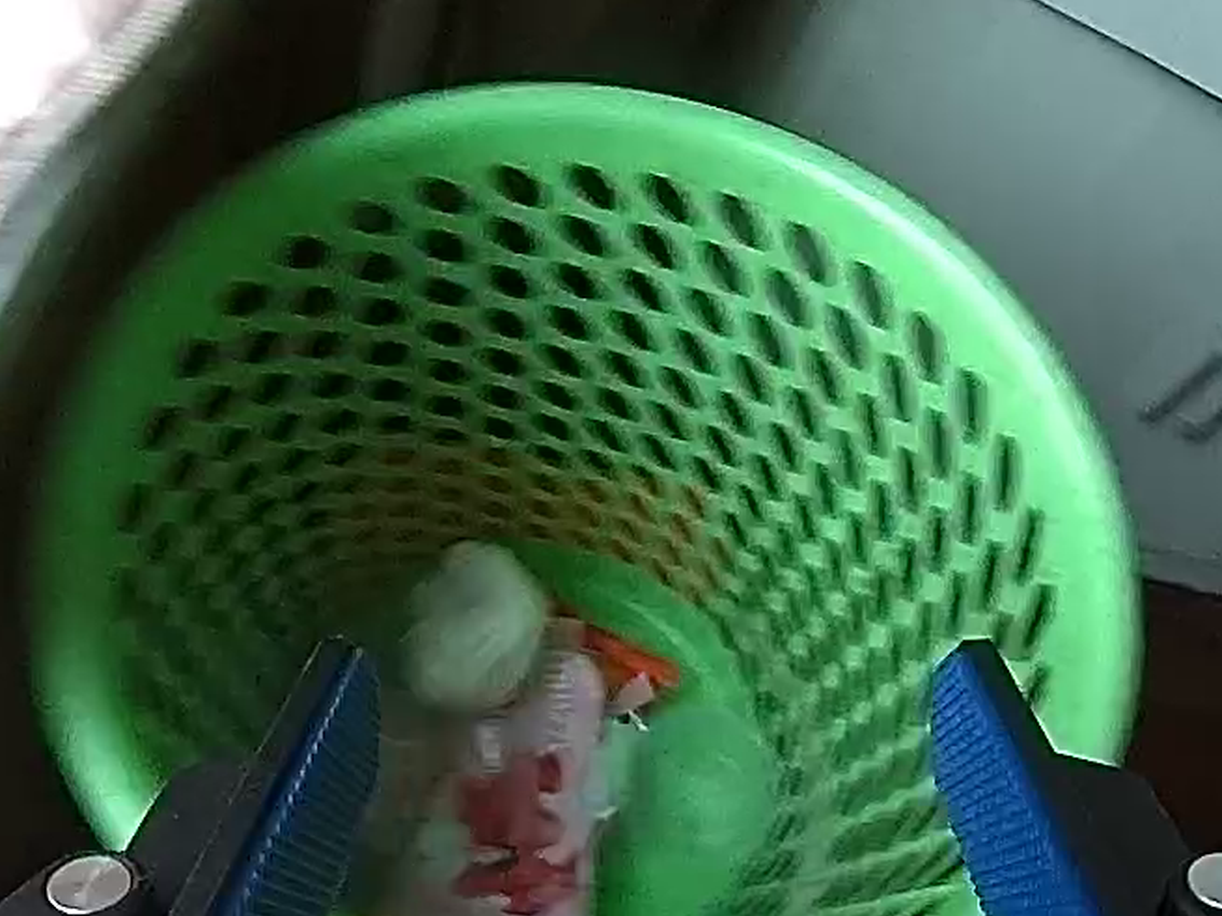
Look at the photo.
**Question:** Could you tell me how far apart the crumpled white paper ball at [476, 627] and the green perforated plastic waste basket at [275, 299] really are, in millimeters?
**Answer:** It's about 146 mm.

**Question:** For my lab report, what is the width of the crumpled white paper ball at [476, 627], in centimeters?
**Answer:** Around 5.0 cm across.

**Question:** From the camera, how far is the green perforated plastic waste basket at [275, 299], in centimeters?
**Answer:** I'd say 31.8 cm.

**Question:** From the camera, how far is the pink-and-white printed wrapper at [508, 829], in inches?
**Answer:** Depth: 15.9 in.

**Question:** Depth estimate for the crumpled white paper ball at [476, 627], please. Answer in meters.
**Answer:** Estimated at 0.399 m.

